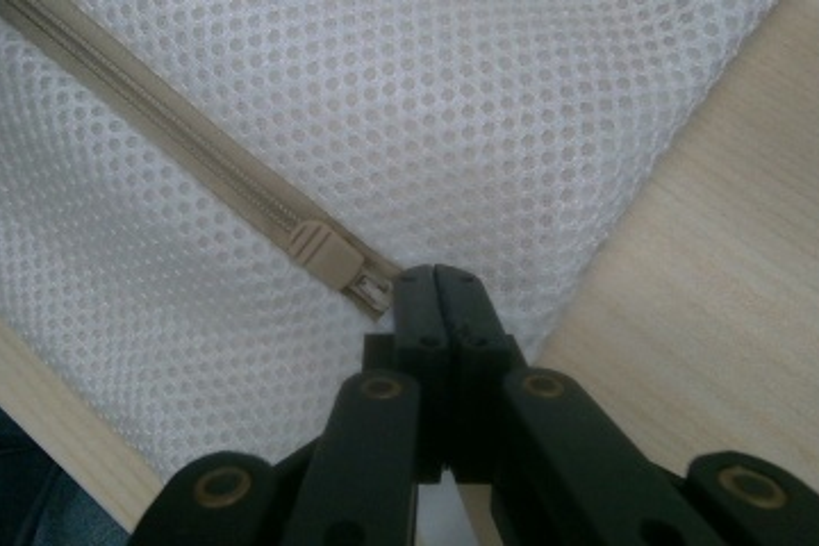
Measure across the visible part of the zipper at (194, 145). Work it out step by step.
Actual size ≈ 1.2 cm
Edge pixels: (181, 162), (212, 123)
Size in pixels = √((212 − 181)² + (162 − 123)²) = 50 px
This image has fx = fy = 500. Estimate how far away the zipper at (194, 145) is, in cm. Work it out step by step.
Depth = focal length × actual size ÷ size in pixels = 500 × 1.2 ÷ 50 = 12.0 cm
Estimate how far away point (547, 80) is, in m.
0.107
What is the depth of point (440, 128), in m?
0.110
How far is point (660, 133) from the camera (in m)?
0.104
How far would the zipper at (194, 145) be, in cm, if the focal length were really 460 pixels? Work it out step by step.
Depth = focal length × actual size ÷ size in pixels = 460 × 1.2 ÷ 50 = 11.0 cm
